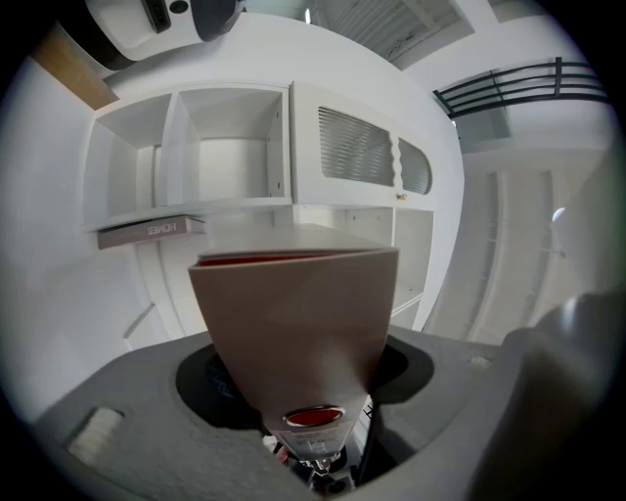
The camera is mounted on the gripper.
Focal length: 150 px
Operator: Quick check: how far is the spot at pixel (399, 236) from the flat box at (298, 319)? Use centimetres.
Robot: 83.7
Operator: Quick check: how far is the spot at pixel (311, 346) from the spot at pixel (417, 198)? Use centimetres.
Robot: 60.0
Operator: Quick check: how far is the spot at pixel (445, 216) from the spot at pixel (413, 234)? Use centimetres.
Robot: 95.7
Operator: Quick check: how far is the spot at pixel (254, 158) from the spot at pixel (178, 289)? Use centimetres.
Robot: 55.6
Operator: Which of the flat box at (298, 319) and the spot at pixel (445, 216) is at the front, depth-wise?
Robot: flat box at (298, 319)
Operator: i need the depth for the spot at pixel (178, 289)
Use centimetres.
Robot: 42.3
